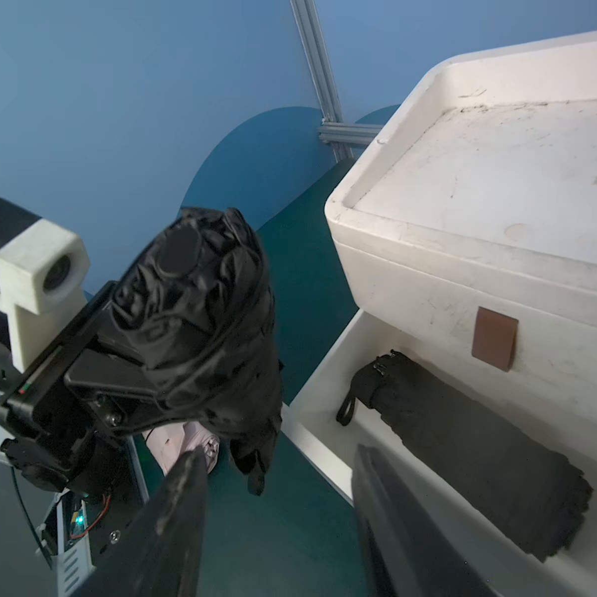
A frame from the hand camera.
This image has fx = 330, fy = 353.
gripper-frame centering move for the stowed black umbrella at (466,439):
14 cm right; 11 cm down
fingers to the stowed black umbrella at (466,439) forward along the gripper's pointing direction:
10 cm
